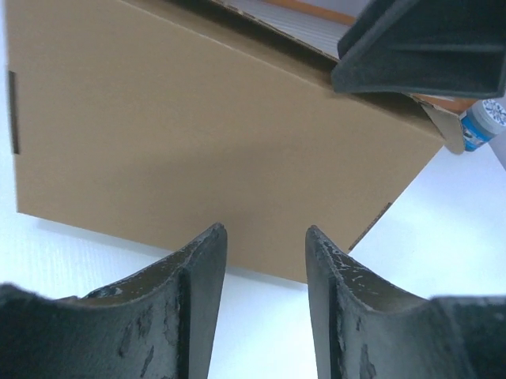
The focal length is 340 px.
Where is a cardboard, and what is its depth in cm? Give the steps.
Position in the image: (187, 129)
Endpoints: (12, 83), (410, 180)
Apparent span = sqrt((410 - 12)^2 + (180 - 83)^2) = 410 px
Physical span ≈ 23.2 cm
Depth = focal length * physical span / apparent span = 340 * 23.2 / 410 = 19.2 cm
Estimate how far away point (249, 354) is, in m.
0.29
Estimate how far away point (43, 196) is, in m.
0.22
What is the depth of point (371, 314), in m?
0.06
